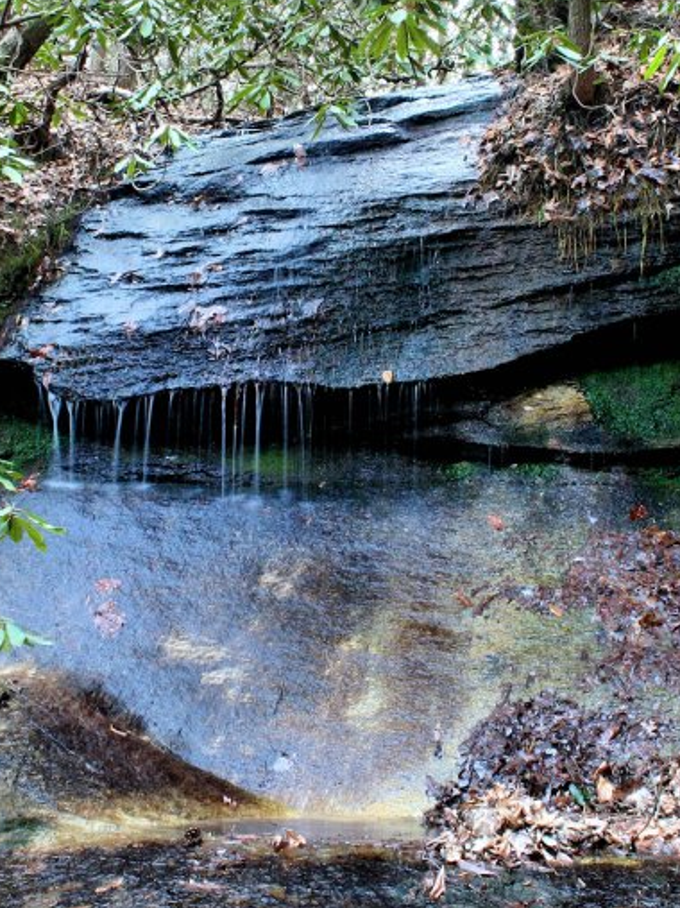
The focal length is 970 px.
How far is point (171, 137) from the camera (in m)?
8.055
